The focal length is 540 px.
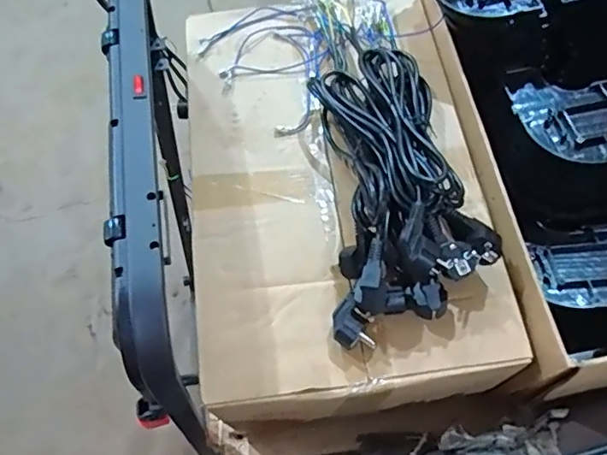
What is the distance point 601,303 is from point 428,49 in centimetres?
37.5

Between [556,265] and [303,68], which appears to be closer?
[556,265]

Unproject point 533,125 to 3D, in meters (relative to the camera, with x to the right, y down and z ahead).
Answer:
(0.272, -0.121, 0.639)

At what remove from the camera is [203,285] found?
597 millimetres

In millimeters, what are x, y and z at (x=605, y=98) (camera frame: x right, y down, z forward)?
(370, -157, 661)

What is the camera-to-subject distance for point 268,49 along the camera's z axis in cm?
76.0

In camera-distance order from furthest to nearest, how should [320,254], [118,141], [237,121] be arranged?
[237,121]
[320,254]
[118,141]

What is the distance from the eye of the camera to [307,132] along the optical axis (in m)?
0.69

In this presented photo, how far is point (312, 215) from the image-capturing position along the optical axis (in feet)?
2.13

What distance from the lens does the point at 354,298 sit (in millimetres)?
550

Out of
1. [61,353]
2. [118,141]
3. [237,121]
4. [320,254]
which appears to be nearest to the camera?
[118,141]

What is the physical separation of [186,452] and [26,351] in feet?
1.97

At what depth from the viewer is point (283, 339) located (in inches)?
22.62

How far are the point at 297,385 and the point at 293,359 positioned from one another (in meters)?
0.03

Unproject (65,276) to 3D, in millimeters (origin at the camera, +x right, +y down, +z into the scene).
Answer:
(-719, 148, 1631)

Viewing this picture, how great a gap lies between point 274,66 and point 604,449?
1.947 feet

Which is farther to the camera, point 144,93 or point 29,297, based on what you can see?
point 29,297

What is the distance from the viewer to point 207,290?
23.40 inches

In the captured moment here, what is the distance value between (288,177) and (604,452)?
44.3 centimetres

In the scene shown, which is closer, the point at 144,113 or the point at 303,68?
the point at 144,113

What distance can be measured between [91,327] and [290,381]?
1.18 meters

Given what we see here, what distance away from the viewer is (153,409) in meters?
0.58

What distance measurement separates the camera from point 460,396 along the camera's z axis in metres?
0.66
